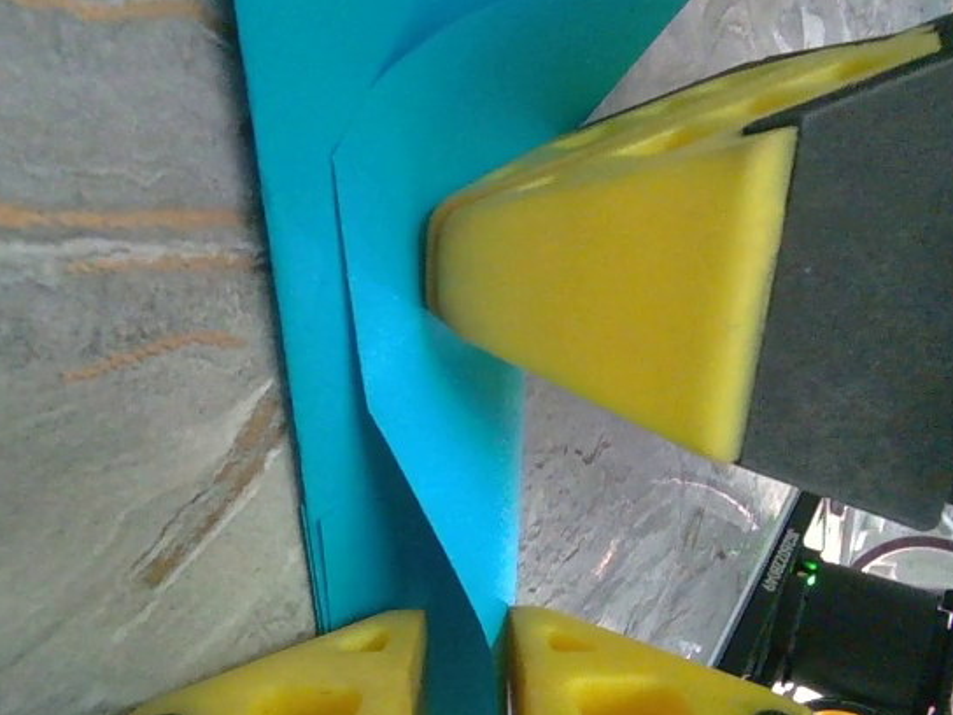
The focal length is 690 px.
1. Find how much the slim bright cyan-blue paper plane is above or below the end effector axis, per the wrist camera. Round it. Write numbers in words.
Seven centimetres up
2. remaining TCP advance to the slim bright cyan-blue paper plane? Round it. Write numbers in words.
Two centimetres
